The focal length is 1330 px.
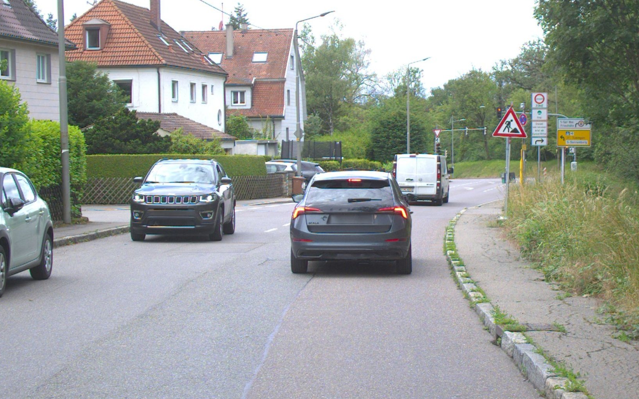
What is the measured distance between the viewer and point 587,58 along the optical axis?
38070 millimetres

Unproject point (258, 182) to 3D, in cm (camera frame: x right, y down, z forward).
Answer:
(-247, -67, 5368)

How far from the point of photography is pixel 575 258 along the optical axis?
15.9 m

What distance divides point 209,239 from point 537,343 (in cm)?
1738

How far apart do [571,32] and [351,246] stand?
69.2 ft

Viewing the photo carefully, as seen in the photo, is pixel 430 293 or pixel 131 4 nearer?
pixel 430 293

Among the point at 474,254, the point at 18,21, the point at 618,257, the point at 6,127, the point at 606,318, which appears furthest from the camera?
the point at 18,21

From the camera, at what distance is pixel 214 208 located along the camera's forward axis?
86.0 ft

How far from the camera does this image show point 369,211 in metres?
17.8

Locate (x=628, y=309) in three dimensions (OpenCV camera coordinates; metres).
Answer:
(3.12, 1.10, 13.43)

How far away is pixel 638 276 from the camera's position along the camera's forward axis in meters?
12.7

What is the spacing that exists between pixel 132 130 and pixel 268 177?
6.08m

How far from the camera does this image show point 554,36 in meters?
38.6

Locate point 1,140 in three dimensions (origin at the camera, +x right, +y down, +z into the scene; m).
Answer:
(-6.04, -1.11, 25.39)

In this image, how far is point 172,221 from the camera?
84.5 feet

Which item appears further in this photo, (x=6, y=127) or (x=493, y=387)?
(x=6, y=127)

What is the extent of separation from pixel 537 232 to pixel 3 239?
38.9ft

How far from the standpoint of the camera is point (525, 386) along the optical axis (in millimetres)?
9759

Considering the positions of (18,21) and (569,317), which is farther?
(18,21)

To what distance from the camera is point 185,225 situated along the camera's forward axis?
26.0 metres

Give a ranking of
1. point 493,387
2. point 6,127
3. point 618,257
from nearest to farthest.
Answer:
point 493,387 < point 618,257 < point 6,127

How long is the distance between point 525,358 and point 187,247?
14963 mm

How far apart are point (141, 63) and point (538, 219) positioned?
51659 millimetres
